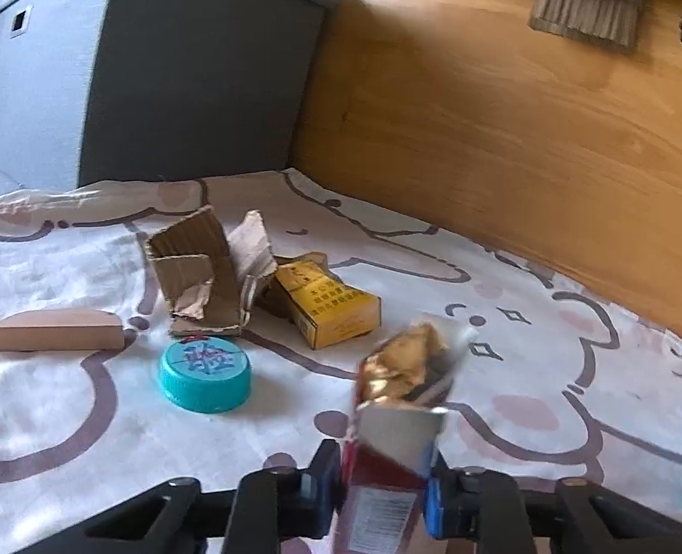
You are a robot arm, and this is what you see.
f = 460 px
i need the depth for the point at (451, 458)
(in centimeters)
Roughly 21.2cm.
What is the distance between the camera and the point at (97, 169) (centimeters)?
It's 44.5cm away.
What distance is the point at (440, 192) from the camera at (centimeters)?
The depth is 60.1cm.
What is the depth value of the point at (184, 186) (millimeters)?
The depth is 528mm.
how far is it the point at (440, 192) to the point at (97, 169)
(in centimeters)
Estimated: 42.7cm.
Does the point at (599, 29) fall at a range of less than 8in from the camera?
No.
